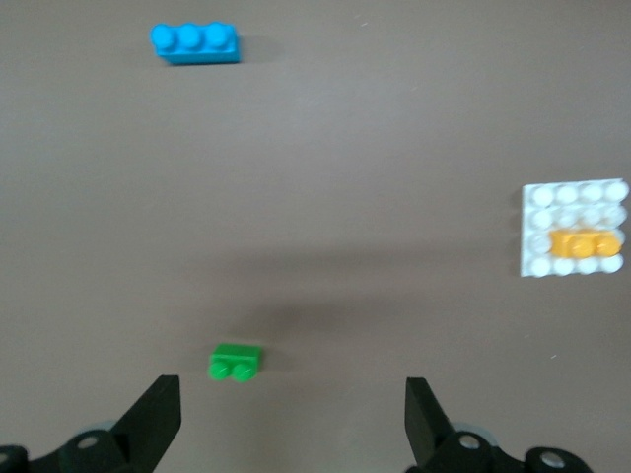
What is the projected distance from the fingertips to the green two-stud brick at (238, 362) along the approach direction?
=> Roughly 35.1 cm ahead of the tips.
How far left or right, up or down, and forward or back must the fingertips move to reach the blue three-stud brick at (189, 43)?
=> That's 14.2 cm to the left, 26.8 cm up and 30.6 cm forward.
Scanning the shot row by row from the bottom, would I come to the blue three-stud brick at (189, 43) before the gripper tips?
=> No.
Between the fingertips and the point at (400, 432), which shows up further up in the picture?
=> The fingertips are further up in the picture.
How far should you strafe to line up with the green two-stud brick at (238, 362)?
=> I'd say 10.1 cm to the left.
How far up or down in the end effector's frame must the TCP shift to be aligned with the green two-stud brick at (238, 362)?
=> In gripper coordinates, the vertical correction needed to align with the green two-stud brick at (238, 362) is 13.6 cm down.
